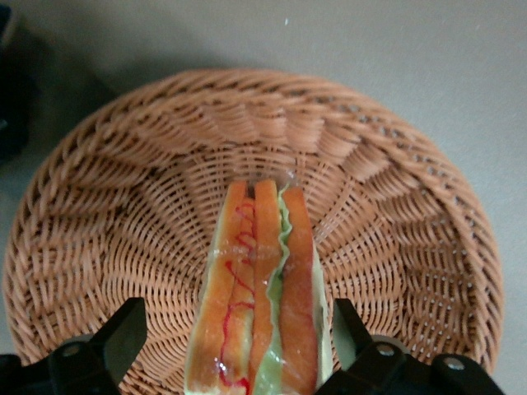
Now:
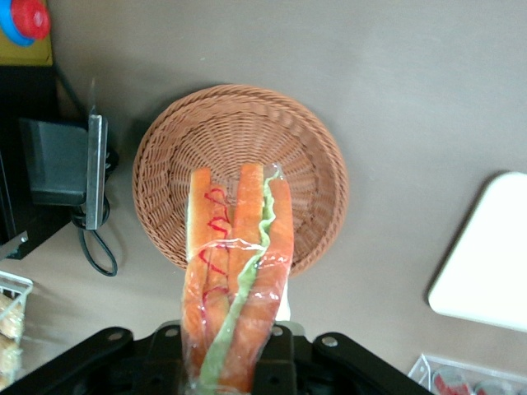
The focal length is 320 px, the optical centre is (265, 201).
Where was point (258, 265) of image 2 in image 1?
moved
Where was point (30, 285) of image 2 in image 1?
out of view
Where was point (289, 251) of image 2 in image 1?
moved
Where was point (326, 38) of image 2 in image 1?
out of view
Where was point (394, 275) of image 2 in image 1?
out of view
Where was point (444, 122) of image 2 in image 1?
out of view
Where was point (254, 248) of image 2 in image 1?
moved
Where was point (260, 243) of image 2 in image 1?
moved
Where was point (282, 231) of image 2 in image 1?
moved
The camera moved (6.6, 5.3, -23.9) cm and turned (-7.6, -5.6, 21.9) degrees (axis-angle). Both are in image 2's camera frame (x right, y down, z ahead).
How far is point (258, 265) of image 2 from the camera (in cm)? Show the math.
In image 1: it moved, so can't triangulate
Depth by eye ≈ 11.9 cm
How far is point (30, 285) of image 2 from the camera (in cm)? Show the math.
In image 1: out of view, so can't triangulate
Depth by eye ≈ 55.5 cm
